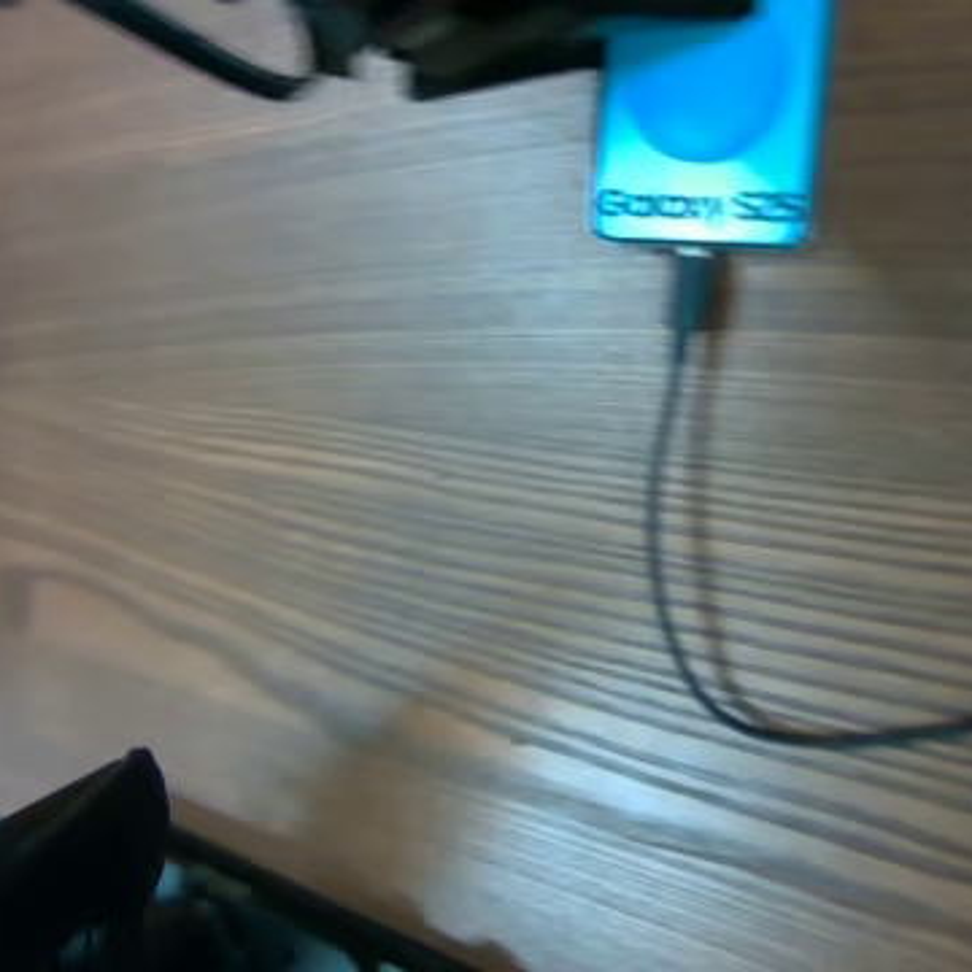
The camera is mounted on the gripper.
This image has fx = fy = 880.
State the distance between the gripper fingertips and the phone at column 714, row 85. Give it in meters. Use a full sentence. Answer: The gap from the gripper tips to the phone at column 714, row 85 is around 0.238 m.
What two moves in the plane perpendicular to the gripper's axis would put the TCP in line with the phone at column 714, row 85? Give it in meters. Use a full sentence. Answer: The sideways and vertical offset from the gripper's axis to the phone at column 714, row 85 is 0.037 m to the right and 0.071 m up.
